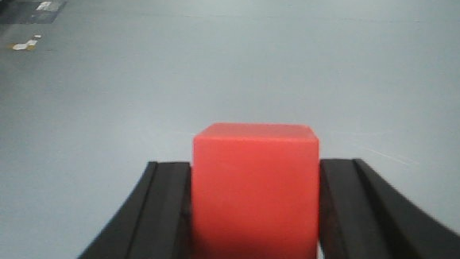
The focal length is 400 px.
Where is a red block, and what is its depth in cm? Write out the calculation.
Location: (255, 192)
Edge pixels: (191, 192), (317, 195)
Apparent size = √((317 − 191)² + (195 − 192)²) = 126 px
Physical size ≈ 3.2 cm
Depth = focal length × physical size / apparent size = 400 × 3.2 / 126 = 10.2 cm
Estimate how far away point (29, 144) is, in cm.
136.6
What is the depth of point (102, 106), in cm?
143.9
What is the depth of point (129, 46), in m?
1.65
